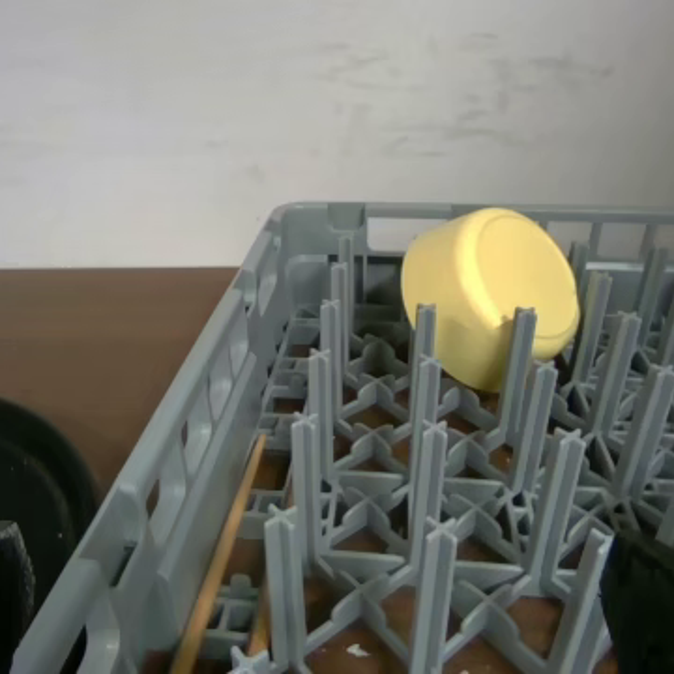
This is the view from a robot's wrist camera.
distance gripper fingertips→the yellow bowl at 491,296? ~28.1 centimetres.
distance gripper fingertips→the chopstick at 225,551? ~20.9 centimetres.
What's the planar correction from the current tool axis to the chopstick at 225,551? Left: 4.2 centimetres, down: 14.2 centimetres.
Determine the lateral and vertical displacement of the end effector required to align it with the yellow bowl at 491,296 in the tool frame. Right: 10.1 centimetres, down: 5.3 centimetres.
